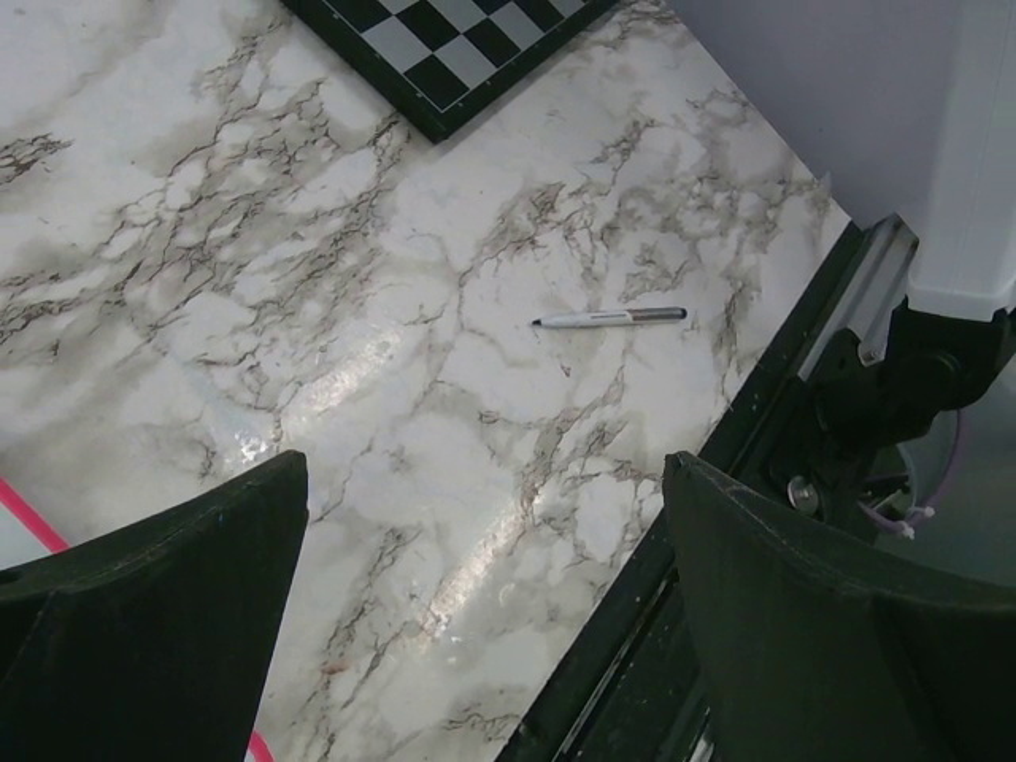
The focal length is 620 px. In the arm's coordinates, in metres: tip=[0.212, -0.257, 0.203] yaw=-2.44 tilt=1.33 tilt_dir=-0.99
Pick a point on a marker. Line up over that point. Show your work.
Marker: pixel (658, 313)
Going straight down, the gripper lands at: (331, 570)
Gap right in the picture ~ 0.209 m
Gap up in the picture ~ 0.191 m
Picture right, in the arm's axes = (cos(yaw), sin(yaw)) = (cos(-2.44), sin(-2.44)) = (-0.764, -0.645)
Picture up, in the arm's axes = (-sin(yaw), cos(yaw)) = (0.645, -0.764)
Move = gap right * picture right + gap up * picture up = 0.209 * (-0.764, -0.645) + 0.191 * (0.645, -0.764) = (-0.036, -0.281) m
Goal = tip + move = (0.212, -0.257) + (-0.036, -0.281) = (0.176, -0.538) m
Length of the move = sqrt((-0.036)**2 + (-0.281)**2) = 0.283 m
Lined up to begin with (within 0.02 m)? 0.283 >= 0.02, so no
